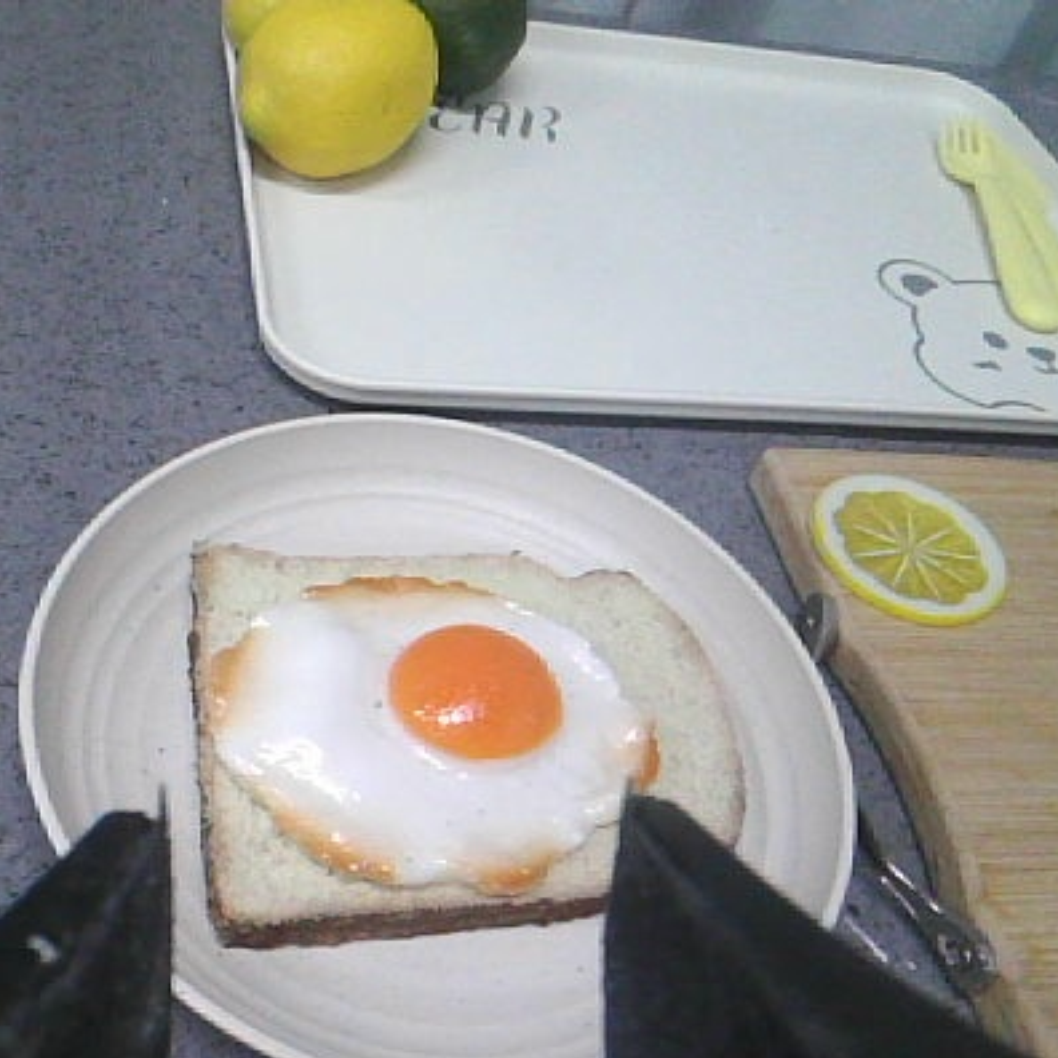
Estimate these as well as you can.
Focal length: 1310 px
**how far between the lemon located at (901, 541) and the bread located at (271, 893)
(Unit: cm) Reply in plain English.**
22.6 cm or so.

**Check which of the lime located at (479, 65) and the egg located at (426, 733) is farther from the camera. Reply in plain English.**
The lime is further.

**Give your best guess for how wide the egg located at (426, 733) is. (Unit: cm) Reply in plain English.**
Maybe 9.0 cm.

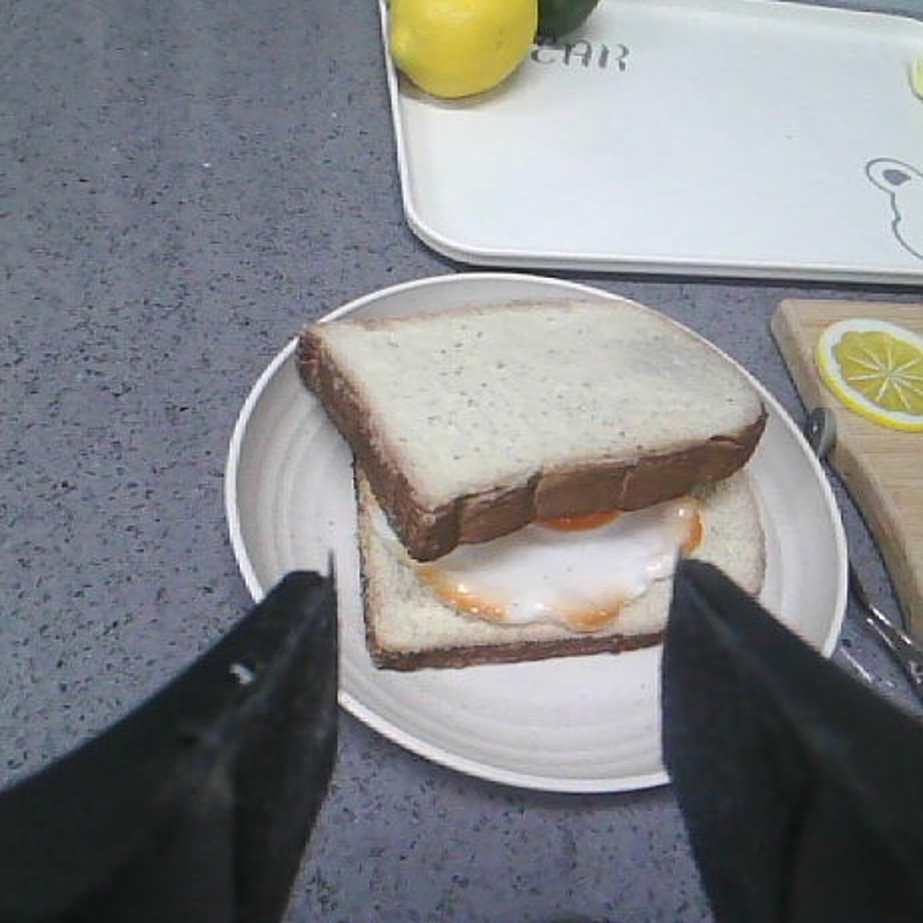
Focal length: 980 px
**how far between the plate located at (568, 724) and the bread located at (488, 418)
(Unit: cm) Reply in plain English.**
9.3 cm or so.

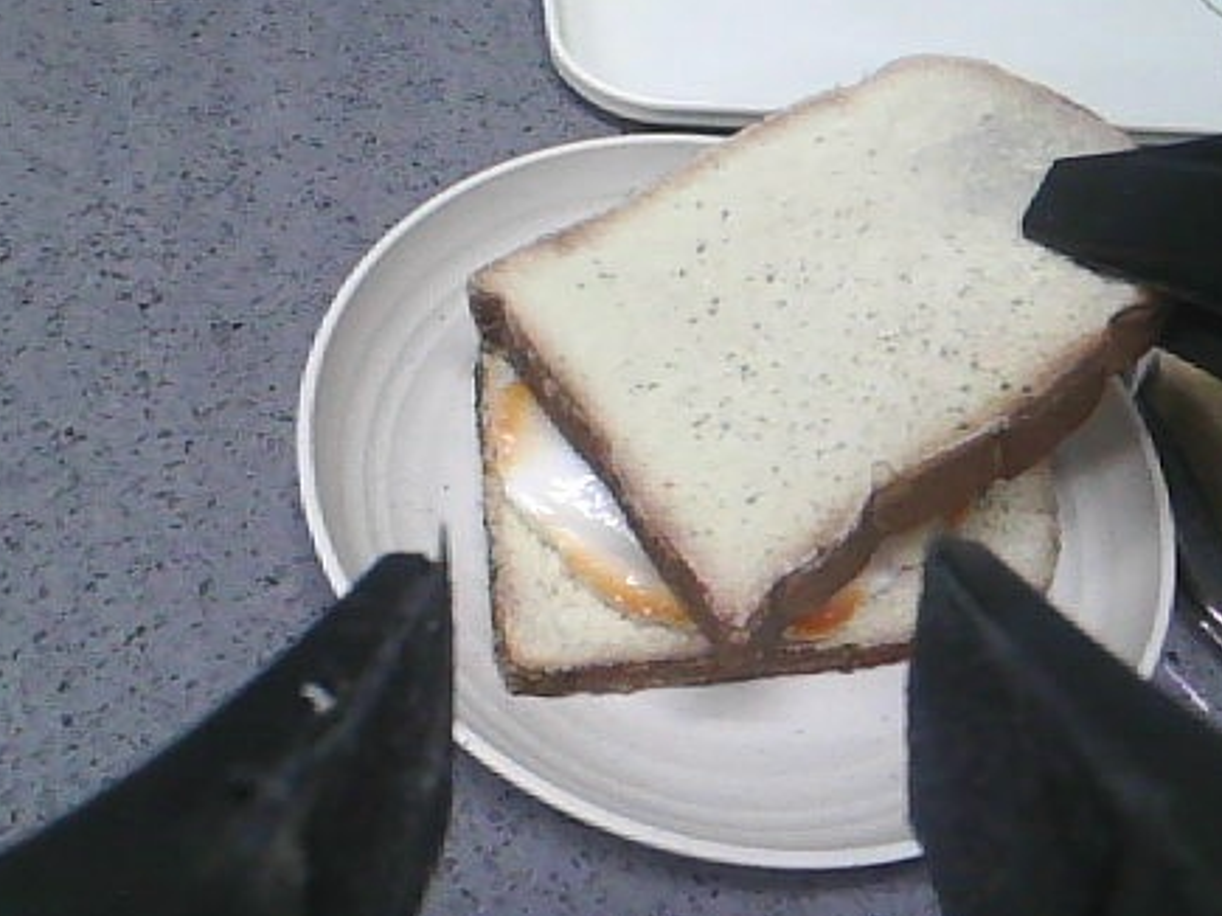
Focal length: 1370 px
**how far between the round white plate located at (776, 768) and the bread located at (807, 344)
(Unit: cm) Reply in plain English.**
8.8 cm or so.

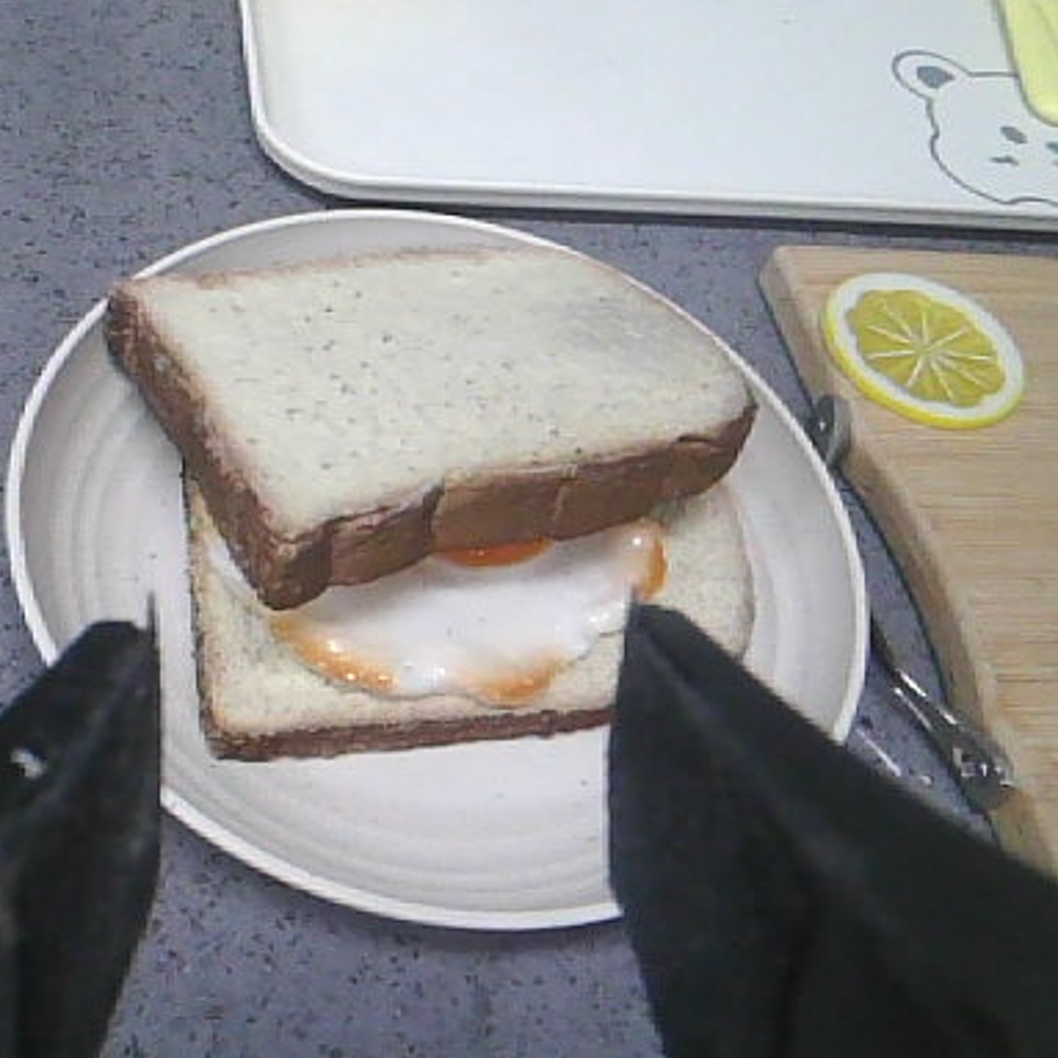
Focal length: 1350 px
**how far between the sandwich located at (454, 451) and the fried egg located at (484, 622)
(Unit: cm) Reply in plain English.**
4.1 cm or so.

